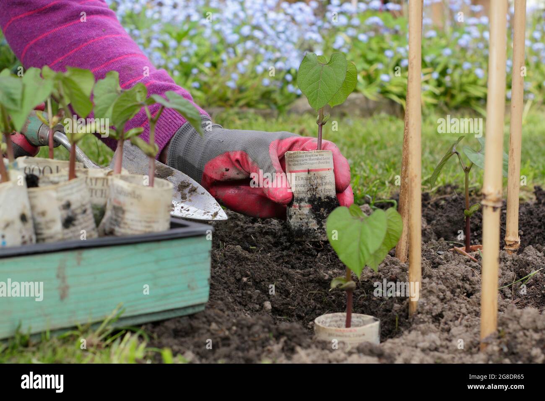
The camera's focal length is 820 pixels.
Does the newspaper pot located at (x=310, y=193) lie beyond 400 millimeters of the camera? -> Yep
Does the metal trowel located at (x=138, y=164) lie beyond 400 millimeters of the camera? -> Yep
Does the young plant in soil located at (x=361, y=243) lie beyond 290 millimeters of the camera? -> Yep
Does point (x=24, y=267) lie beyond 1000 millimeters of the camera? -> Nope
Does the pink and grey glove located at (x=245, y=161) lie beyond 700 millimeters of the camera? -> Yep
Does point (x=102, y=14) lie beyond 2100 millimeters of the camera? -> Nope
